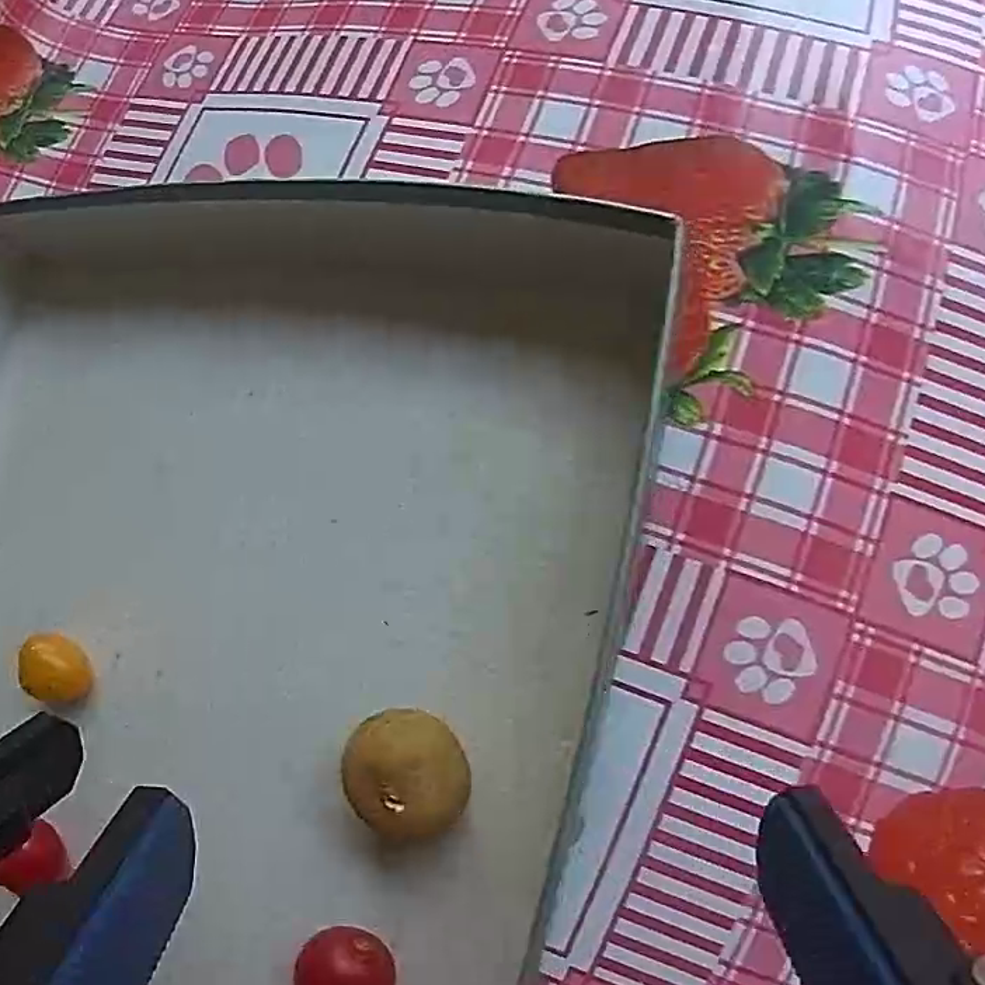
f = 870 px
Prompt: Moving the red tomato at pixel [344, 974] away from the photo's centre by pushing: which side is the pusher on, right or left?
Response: right

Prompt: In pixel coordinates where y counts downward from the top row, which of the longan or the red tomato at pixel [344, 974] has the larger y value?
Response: the red tomato

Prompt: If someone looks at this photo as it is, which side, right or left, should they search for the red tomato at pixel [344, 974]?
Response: left

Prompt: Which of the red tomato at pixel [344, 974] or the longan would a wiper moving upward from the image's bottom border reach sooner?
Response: the red tomato

